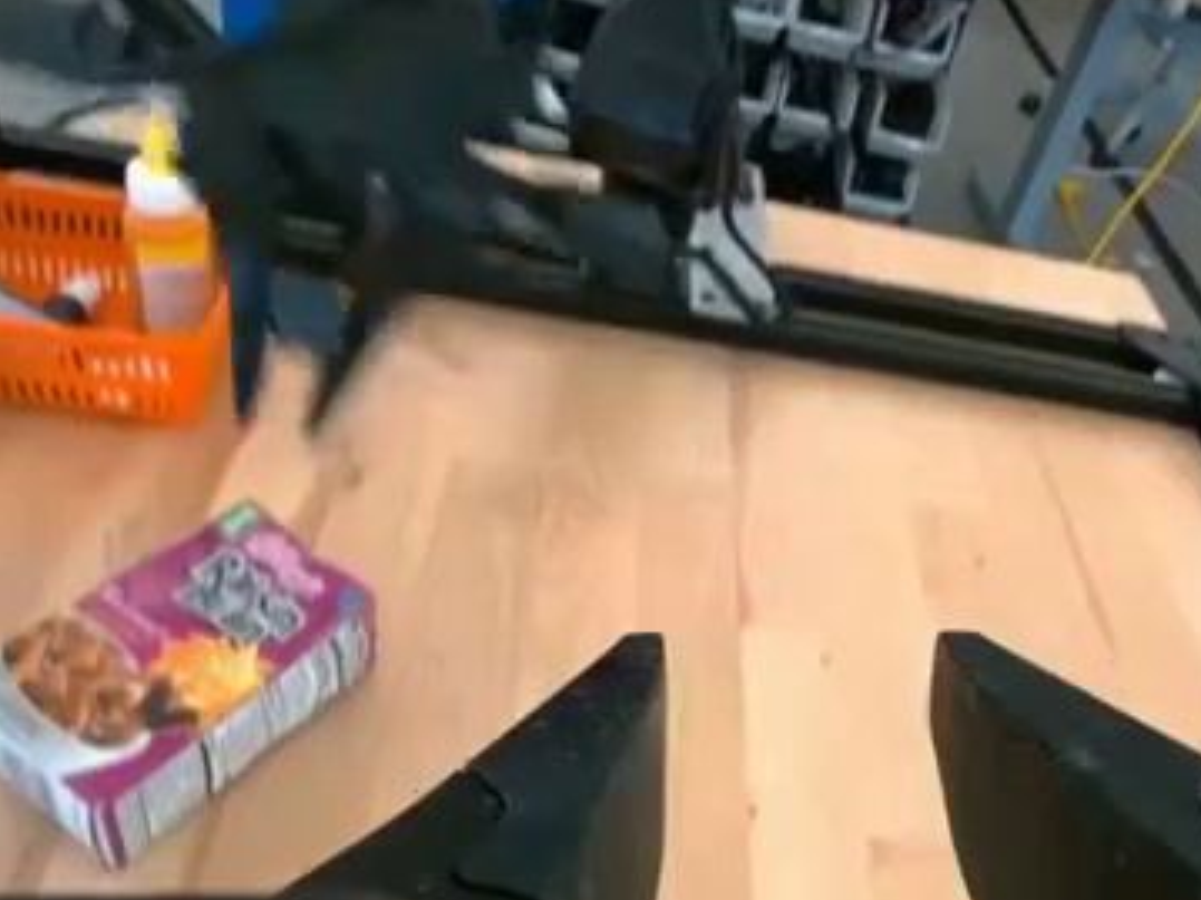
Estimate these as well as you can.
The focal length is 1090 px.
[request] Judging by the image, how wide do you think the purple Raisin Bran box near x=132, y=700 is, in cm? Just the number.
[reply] 8.1
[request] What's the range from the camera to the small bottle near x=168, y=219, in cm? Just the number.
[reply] 47.8
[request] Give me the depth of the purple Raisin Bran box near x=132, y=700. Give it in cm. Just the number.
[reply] 34.5
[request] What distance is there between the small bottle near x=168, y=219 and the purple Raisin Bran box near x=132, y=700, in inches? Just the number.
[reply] 9.3
